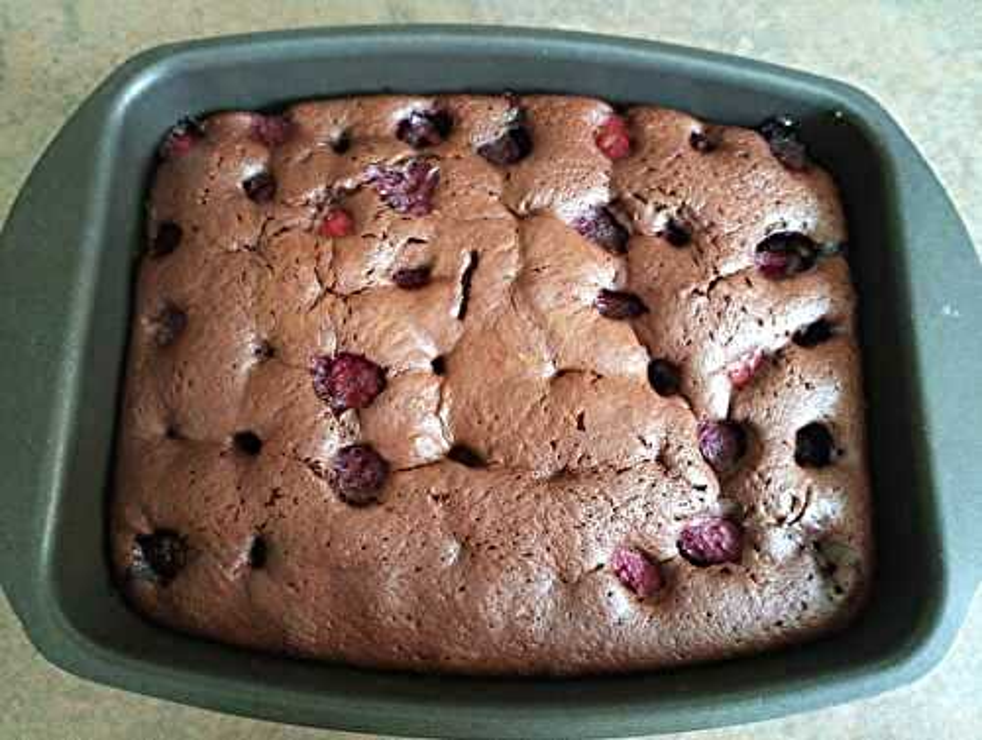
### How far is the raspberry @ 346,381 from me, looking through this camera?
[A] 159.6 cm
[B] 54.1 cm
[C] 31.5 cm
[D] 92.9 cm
[B]

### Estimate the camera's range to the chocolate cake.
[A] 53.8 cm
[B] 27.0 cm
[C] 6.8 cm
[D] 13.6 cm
[A]

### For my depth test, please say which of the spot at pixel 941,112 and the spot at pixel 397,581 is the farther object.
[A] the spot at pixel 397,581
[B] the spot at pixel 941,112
[B]

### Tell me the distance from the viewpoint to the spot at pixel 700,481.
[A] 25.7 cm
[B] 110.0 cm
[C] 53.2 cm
[C]

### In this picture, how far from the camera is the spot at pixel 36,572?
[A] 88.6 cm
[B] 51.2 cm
[B]

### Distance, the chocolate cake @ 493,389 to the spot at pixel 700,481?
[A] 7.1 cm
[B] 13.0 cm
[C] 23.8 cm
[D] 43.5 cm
[A]

